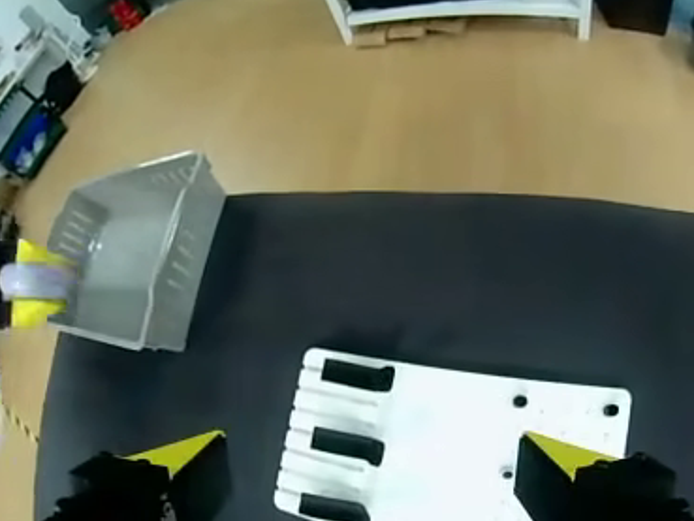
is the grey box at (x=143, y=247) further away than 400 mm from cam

yes

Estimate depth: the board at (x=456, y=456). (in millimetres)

288 mm

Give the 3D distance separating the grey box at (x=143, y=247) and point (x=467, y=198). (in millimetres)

454 mm

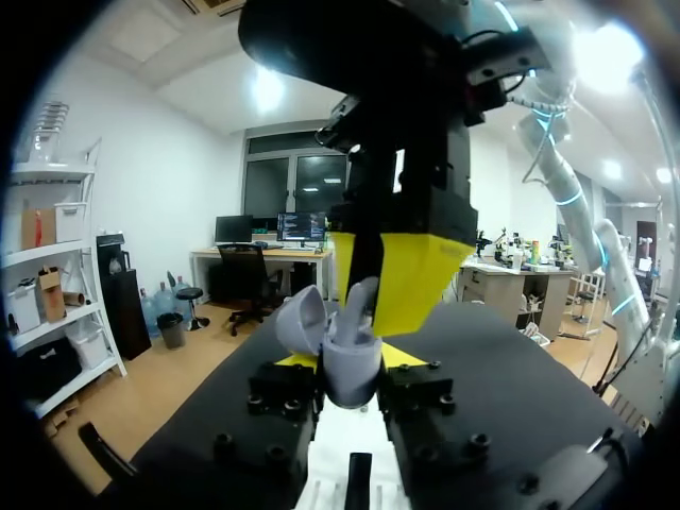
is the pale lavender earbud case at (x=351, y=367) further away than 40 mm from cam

yes

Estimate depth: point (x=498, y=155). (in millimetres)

2381 mm

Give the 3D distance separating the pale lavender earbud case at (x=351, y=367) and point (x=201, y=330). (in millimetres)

2366 mm

